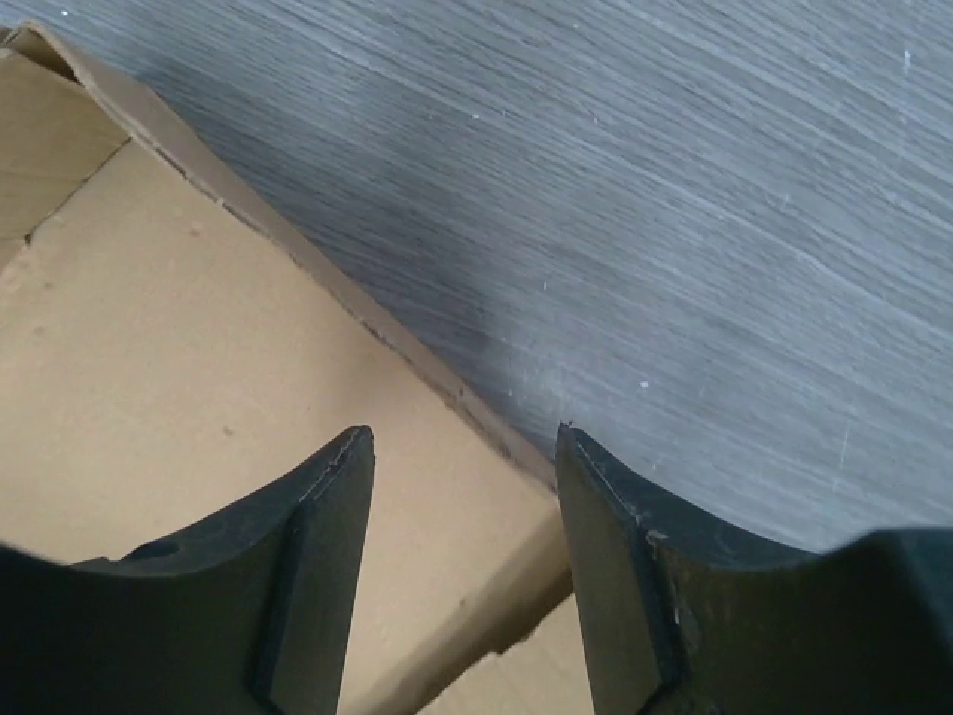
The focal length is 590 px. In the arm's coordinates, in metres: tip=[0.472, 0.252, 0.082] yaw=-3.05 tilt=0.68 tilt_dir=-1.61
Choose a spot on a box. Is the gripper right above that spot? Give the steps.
Box: pixel (186, 349)
Where the gripper would land: (447, 388)
Error right in the image: about -0.088 m
Error up in the image: about 0.013 m
Image right, in the arm's axes = (cos(yaw), sin(yaw)) = (cos(-3.05), sin(-3.05)) = (-0.996, -0.091)
Image up, in the arm's axes = (-sin(yaw), cos(yaw)) = (0.091, -0.996)
Move = error right * image right + error up * image up = -0.088 * (-0.996, -0.091) + 0.013 * (0.091, -0.996) = (0.089, -0.005) m
New position = tip + move = (0.472, 0.252) + (0.089, -0.005) = (0.561, 0.247) m
Distance to move = sqrt(0.089^2 + (-0.005)^2) = 0.089 m
Lined up (within 0.02 m)? 0.089 >= 0.02, so no
